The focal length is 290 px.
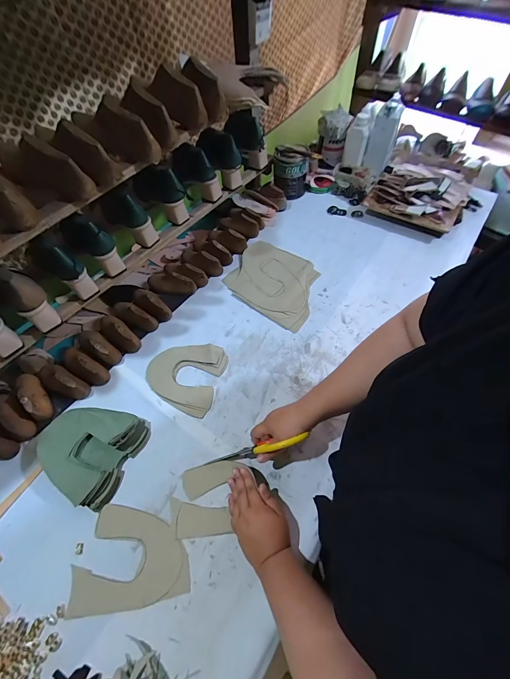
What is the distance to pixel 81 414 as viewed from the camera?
602mm

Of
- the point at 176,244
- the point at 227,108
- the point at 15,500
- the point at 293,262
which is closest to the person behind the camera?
the point at 15,500

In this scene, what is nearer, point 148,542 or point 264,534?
point 264,534

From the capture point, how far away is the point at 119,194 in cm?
66.9

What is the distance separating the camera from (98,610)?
1.557 feet

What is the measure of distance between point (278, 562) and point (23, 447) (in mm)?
563

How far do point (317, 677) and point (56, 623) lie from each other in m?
0.434

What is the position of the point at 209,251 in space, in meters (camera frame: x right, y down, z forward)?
(-0.126, -0.243, 0.813)

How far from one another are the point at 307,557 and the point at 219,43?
1.455 metres

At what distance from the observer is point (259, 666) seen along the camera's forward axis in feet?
1.418

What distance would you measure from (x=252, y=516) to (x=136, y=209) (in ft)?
2.260

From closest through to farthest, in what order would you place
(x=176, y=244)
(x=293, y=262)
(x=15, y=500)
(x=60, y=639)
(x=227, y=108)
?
(x=60, y=639) → (x=15, y=500) → (x=227, y=108) → (x=293, y=262) → (x=176, y=244)

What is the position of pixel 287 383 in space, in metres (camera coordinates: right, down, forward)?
(0.074, 0.100, 0.662)

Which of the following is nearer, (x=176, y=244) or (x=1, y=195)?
(x=1, y=195)

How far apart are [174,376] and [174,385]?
0.88 inches

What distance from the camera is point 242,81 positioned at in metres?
0.717

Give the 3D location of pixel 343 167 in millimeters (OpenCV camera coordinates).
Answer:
(310, -604, 1027)

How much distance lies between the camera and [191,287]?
0.790 meters

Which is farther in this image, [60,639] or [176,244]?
[176,244]

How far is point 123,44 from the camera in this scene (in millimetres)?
775

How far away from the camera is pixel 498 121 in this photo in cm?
97.0

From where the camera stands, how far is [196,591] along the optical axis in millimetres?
482

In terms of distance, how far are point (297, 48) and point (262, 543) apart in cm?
176.0
